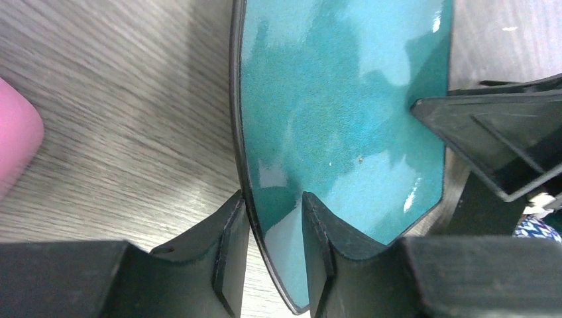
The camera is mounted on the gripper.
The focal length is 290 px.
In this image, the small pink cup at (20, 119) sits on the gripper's left.
